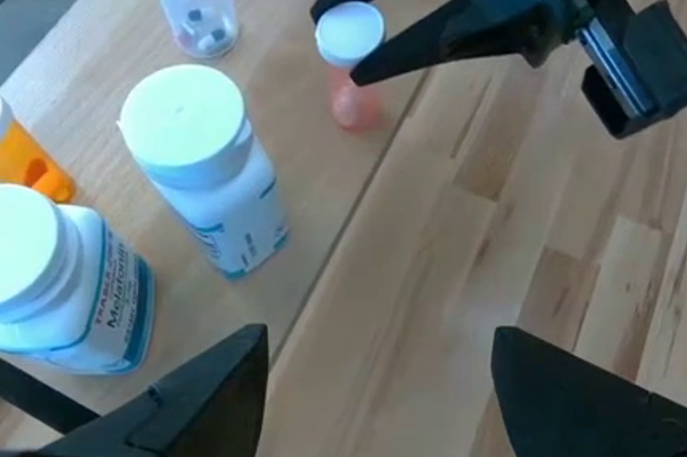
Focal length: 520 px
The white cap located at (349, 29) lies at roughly 0.204 m from the camera.
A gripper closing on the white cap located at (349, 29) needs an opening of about 0.029 m.
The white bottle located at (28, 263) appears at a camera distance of 0.144 m.
